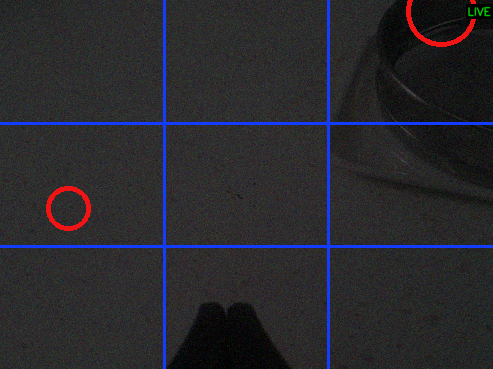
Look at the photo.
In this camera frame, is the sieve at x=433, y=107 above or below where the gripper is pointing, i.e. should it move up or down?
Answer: up
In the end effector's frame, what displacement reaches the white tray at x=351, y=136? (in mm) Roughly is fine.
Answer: right: 95mm / up: 1mm / forward: 245mm
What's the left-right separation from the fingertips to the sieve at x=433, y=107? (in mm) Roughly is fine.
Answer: right: 128mm
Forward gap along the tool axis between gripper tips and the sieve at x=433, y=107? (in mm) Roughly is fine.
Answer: 193mm
